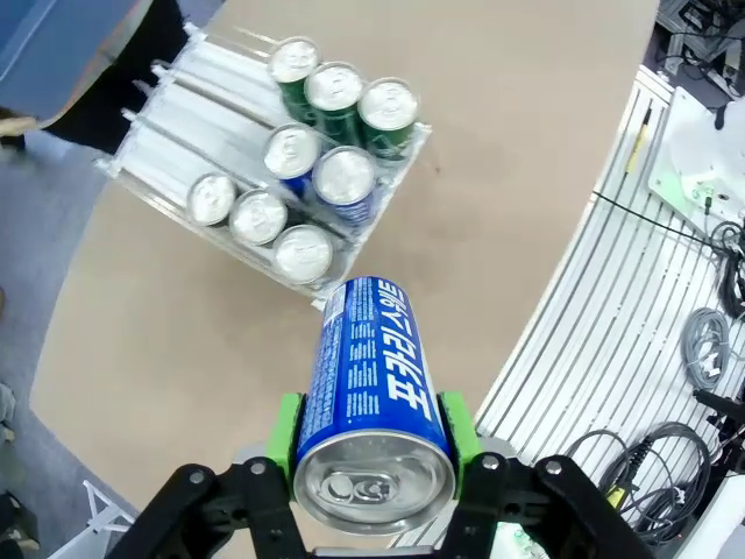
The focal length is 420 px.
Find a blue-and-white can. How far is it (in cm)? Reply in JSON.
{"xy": [374, 474], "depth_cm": 11.1}
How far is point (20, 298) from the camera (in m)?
1.447
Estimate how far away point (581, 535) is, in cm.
7.6
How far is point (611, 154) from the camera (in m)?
0.613
